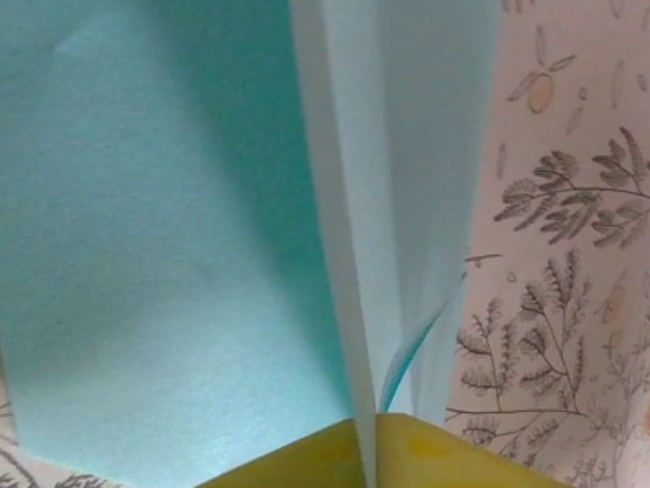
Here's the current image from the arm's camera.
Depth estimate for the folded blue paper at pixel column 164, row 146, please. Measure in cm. 9.6
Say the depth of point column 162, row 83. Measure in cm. 9.2
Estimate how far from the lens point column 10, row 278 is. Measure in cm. 9.0
